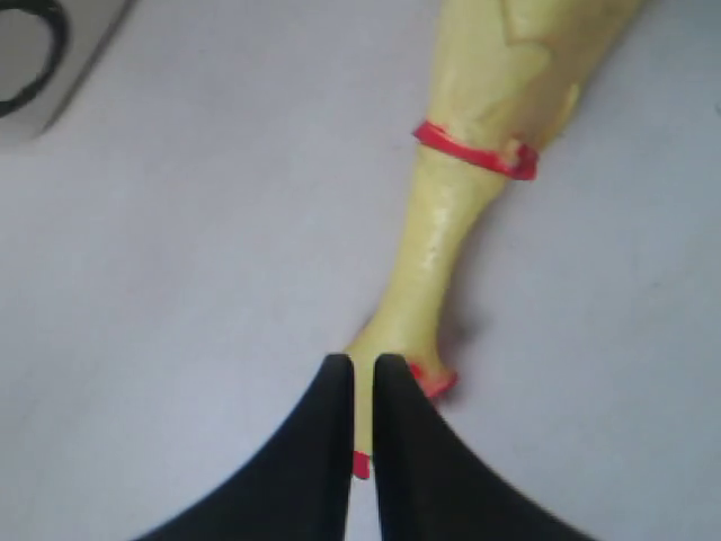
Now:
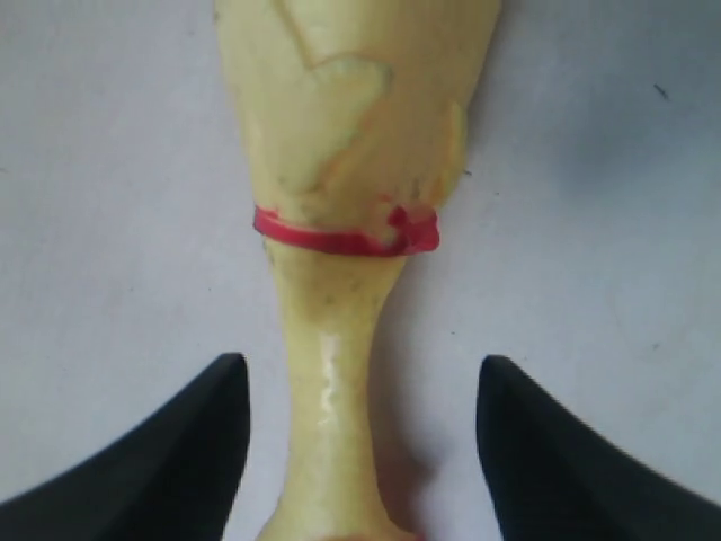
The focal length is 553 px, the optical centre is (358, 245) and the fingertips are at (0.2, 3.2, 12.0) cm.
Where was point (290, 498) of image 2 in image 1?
[383, 316]
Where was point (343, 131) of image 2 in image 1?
[516, 87]
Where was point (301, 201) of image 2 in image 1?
[467, 125]
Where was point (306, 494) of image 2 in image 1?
[395, 317]
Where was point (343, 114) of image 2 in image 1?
[520, 76]
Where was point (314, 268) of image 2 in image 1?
[454, 171]
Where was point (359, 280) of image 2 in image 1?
[479, 187]
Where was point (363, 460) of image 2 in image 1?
[437, 307]
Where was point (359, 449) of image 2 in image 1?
[437, 300]
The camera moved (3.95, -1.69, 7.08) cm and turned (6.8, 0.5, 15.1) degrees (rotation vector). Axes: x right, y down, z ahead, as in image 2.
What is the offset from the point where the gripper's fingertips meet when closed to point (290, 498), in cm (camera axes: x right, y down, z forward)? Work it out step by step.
Same point in image 1: (383, 316)
Lens distortion: small
Corrected for the turn = (383, 316) rotated by (-6.8, -0.5, -15.1) degrees = (405, 375)
Parallax in y = 375 - 498 = -123 px
Pixels from centre = 375 - 245 = 130 px
Depth = (focal length * move down - pixels from centre * move ahead) / parallax = (553 * (-1.69) - 130 * 7.08) / (-123) = (-934.57 - 920.4) / (-123) = -1854.97 / (-123) = 15.1 cm
Right of the camera = (x - centre x) * depth / focal length = (290 - 358) * 15.1 / 553 = -1.9 cm
Down from the camera = (y - centre y) * depth / focal length = (498 - 245) * 15.1 / 553 = 6.9 cm
From the fingertips = (right, down, depth) - fingertips = (-1.9, 6.9, 15.1) - (0.2, 3.2, 12.0) = (-2.1, 3.7, 3.1) cm
Between the fingers? no
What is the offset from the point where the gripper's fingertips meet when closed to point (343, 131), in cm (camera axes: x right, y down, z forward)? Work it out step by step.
Same point in image 1: (516, 87)
Lens distortion: small
Corrected for the turn = (516, 87) rotated by (-6.8, -0.5, -15.1) degrees = (470, 122)
Parallax in x = 470 - 343 = 127 px
Pixels from centre = 470 - 358 = 112 px
Depth = (focal length * move right - pixels from centre * move ahead) / parallax = (553 * 3.95 - 112 * 7.08) / 127 = (2184.35 - 792.96) / 127 = 1391.39 / 127 = 11.0 cm
Right of the camera = (x - centre x) * depth / focal length = (343 - 358) * 11.0 / 553 = -0.3 cm
Down from the camera = (y - centre y) * depth / focal length = (131 - 245) * 11.0 / 553 = -2.3 cm
From the fingertips = (right, down, depth) - fingertips = (-0.3, -2.3, 11.0) - (0.2, 3.2, 12.0) = (-0.5, -5.5, -1.0) cm
Between the fingers? no
